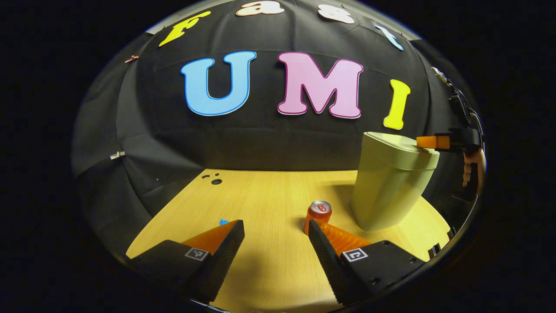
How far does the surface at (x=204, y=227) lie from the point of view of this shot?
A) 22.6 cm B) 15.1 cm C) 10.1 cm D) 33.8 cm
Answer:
D) 33.8 cm
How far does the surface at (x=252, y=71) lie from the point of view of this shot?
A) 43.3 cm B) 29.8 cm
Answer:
A) 43.3 cm
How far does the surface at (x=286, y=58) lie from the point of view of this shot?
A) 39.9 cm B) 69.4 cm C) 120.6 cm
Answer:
A) 39.9 cm
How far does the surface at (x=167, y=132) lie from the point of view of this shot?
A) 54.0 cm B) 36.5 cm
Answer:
A) 54.0 cm
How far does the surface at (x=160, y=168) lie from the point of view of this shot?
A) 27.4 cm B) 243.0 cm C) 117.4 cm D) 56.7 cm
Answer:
D) 56.7 cm
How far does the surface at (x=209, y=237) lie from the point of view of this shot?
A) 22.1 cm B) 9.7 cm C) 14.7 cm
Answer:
B) 9.7 cm
